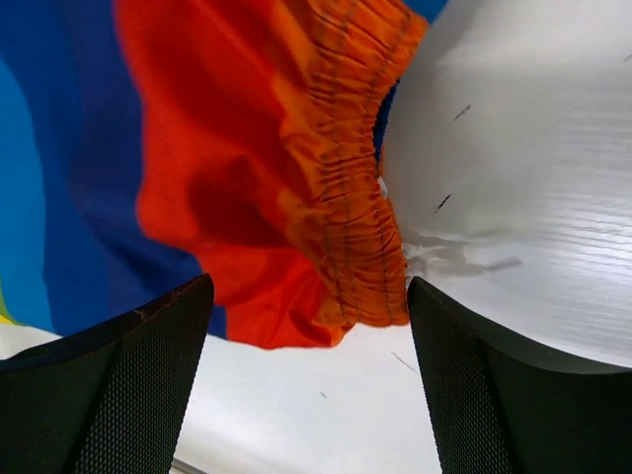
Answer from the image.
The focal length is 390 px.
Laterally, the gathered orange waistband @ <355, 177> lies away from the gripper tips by 16 mm to the right.
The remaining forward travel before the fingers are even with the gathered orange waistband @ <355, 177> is 17 mm.
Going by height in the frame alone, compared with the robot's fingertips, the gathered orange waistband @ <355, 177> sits higher.
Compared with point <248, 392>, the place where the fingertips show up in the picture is higher.
